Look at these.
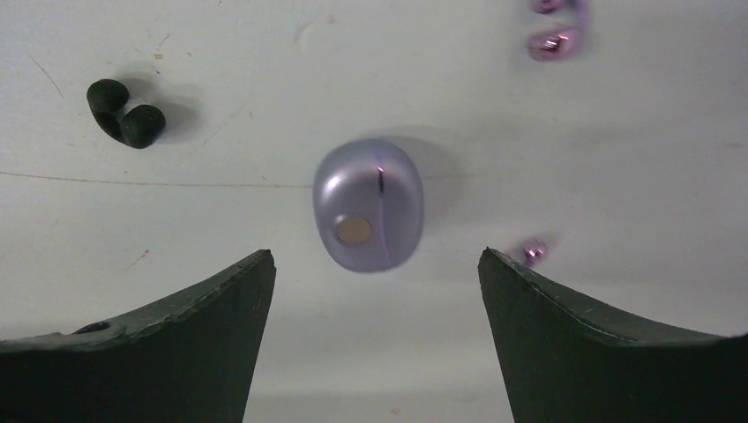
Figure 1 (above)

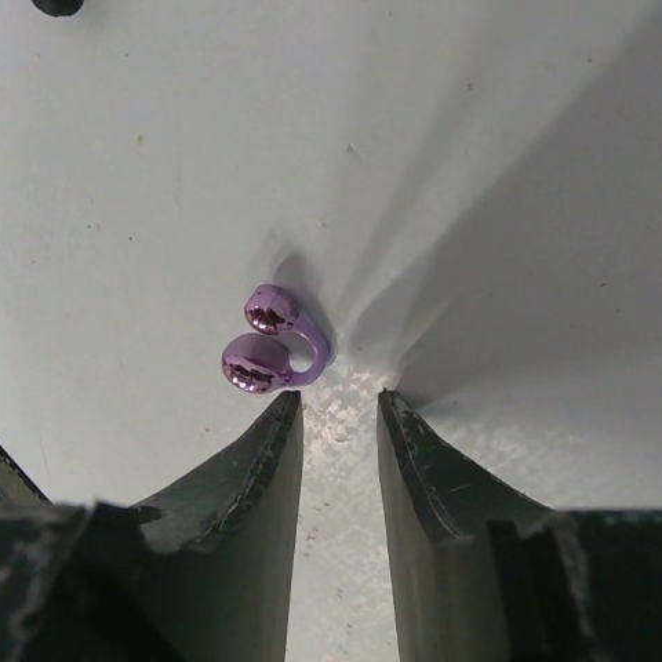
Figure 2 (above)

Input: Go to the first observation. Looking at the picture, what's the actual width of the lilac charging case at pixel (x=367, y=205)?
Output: 4.8 centimeters
